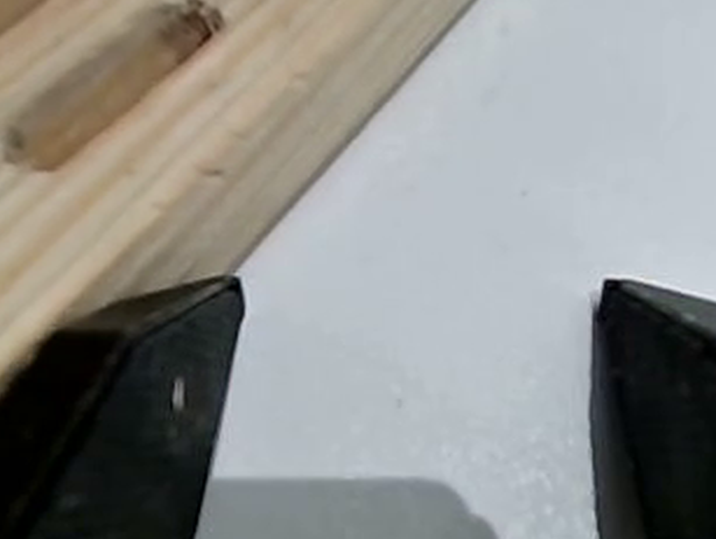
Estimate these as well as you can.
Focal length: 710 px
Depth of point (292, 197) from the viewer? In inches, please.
Looks like 4.5 inches.
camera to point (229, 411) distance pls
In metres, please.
That's 0.098 metres.
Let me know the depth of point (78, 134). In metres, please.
Approximately 0.095 metres.
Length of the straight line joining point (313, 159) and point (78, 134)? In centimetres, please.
It comes to 3.4 centimetres.
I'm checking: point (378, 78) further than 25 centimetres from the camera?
No
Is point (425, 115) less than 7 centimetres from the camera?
No
